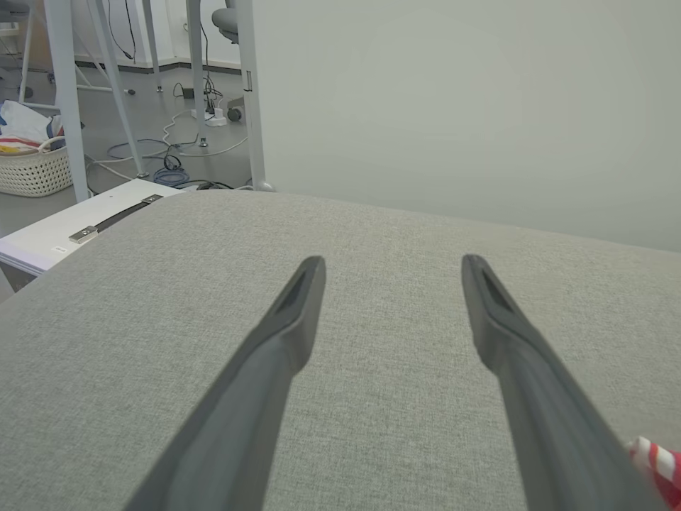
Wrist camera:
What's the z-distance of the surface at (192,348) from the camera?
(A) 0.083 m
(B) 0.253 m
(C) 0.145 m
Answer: (B)
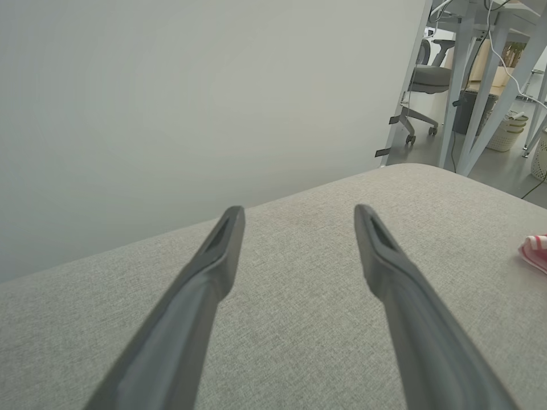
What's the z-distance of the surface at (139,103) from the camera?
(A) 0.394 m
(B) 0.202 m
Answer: (A)
